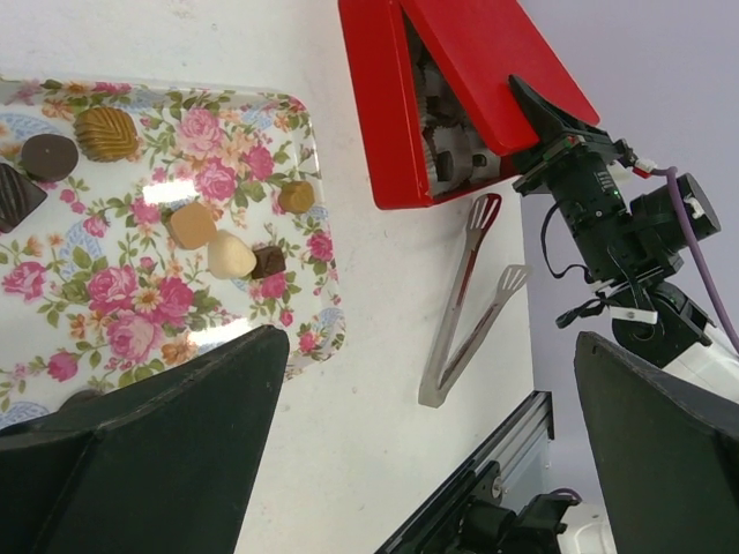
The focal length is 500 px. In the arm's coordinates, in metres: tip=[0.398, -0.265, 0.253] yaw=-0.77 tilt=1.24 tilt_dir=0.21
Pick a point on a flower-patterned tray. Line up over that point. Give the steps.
Flower-patterned tray: pixel (92, 305)
Going straight down, the gripper lands at: (76, 314)
Error right in the image ≈ 0.008 m
Error up in the image ≈ 0.005 m
Image right, in the arm's axes = (cos(yaw), sin(yaw)) = (cos(-0.77), sin(-0.77)) = (0.718, -0.696)
Image up, in the arm's axes = (-sin(yaw), cos(yaw)) = (0.696, 0.718)
Move = error right × image right + error up × image up = 0.008 × (0.718, -0.696) + 0.005 × (0.696, 0.718) = (0.009, -0.002) m
Target = tip + move = (0.398, -0.265) + (0.009, -0.002) = (0.407, -0.267) m
Distance to move = √(0.009² + (-0.002)²) = 0.009 m
Lined up before the move (within 0.02 m)? 0.009 < 0.02, so yes
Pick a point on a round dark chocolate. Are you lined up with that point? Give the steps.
Round dark chocolate: pixel (49, 155)
Going straight down, the gripper lands at: (76, 314)
Error right in the image ≈ -0.020 m
Error up in the image ≈ 0.082 m
Image right, in the arm's axes = (cos(yaw), sin(yaw)) = (cos(-0.77), sin(-0.77)) = (0.718, -0.696)
Image up, in the arm's axes = (-sin(yaw), cos(yaw)) = (0.696, 0.718)
Move = error right × image right + error up × image up = -0.020 × (0.718, -0.696) + 0.082 × (0.696, 0.718) = (0.043, 0.073) m
Target = tip + move = (0.398, -0.265) + (0.043, 0.073) = (0.441, -0.192) m
Distance to move = √(0.043² + 0.073²) = 0.085 m
Lined up (within 0.02 m)? 0.085 ≥ 0.02, so no
